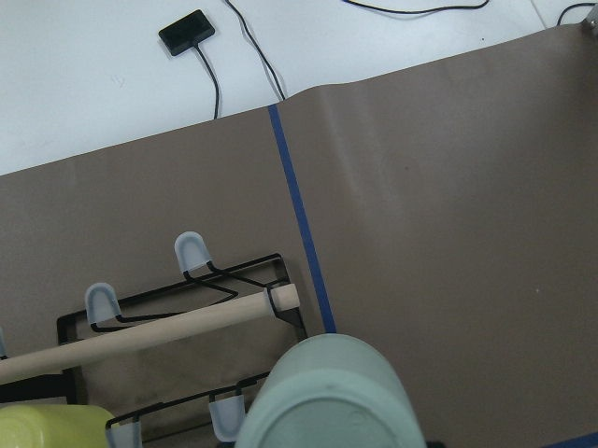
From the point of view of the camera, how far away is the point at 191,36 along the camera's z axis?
2.093 ft

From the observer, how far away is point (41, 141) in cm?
61.4

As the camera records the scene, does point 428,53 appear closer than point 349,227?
No

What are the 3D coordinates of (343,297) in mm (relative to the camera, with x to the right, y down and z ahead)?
(43, 69, 420)

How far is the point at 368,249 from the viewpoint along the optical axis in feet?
1.414

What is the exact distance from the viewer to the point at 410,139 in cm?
46.1

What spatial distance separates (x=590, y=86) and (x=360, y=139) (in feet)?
0.827

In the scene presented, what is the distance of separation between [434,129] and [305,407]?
38.4cm

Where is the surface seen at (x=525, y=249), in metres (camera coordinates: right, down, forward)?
(0.219, 0.023, 0.418)

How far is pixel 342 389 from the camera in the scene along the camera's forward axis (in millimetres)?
147

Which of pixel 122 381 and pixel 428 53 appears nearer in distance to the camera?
pixel 122 381

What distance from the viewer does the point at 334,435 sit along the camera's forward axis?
0.147 m

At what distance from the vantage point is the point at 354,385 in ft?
0.485

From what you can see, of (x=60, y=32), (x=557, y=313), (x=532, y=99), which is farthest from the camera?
(x=60, y=32)

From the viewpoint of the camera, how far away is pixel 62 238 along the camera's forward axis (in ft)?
1.514

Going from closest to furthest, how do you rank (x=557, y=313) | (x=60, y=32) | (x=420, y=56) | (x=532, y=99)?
1. (x=557, y=313)
2. (x=532, y=99)
3. (x=420, y=56)
4. (x=60, y=32)

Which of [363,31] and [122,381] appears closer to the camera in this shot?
[122,381]

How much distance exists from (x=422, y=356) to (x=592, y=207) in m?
0.224

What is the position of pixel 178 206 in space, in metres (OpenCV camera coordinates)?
(-0.128, -0.020, 0.461)

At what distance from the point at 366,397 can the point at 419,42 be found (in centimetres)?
59.1

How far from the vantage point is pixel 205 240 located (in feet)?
1.469

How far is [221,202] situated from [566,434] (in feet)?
1.258

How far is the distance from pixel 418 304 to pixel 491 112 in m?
0.223
